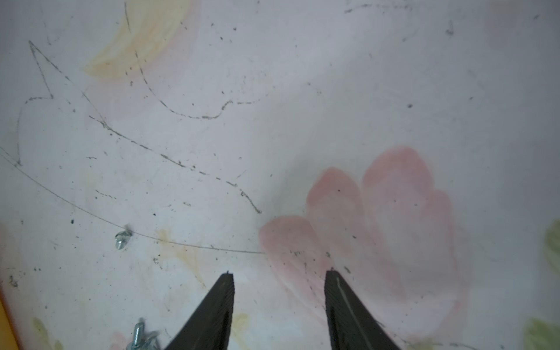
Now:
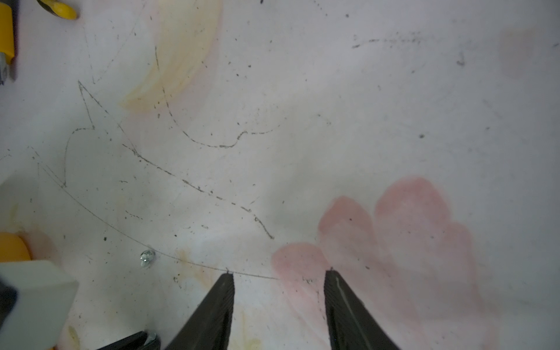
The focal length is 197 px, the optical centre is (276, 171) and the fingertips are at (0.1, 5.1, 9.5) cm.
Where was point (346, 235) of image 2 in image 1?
[334, 206]
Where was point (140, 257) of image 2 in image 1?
[114, 239]
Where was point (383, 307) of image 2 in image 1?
[368, 274]
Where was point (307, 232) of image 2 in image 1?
[296, 205]
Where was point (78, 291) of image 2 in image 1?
[43, 281]
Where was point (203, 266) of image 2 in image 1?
[186, 244]
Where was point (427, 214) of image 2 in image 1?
[412, 183]
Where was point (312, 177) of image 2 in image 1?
[301, 148]
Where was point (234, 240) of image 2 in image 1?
[220, 216]
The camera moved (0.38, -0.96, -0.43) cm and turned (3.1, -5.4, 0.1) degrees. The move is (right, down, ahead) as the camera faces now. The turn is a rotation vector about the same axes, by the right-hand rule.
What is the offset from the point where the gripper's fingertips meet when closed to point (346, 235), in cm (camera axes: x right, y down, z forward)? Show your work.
In image 1: (334, 206)
Lens distortion: small, but non-square pixels can throw off triangulation
Depth by eye: about 11.4 cm
Right of the camera: about 4.0 cm
Down from the camera: about 3.4 cm
Offset = (right, down, depth) - fingertips = (4.0, 3.4, 11.4) - (0.1, 5.1, 9.5) = (3.9, -1.7, 1.9) cm
Between the fingers? no
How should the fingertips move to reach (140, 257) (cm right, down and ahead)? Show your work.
In image 1: (114, 239)
Lens distortion: small, but non-square pixels can throw off triangulation
Depth by eye: about 17.5 cm
Right of the camera: about -12.2 cm
Down from the camera: about 7.1 cm
Offset = (right, down, depth) - fingertips = (-12.2, 7.1, 17.5) - (0.1, 5.1, 9.5) = (-12.3, 2.0, 8.0) cm
Between the fingers? no
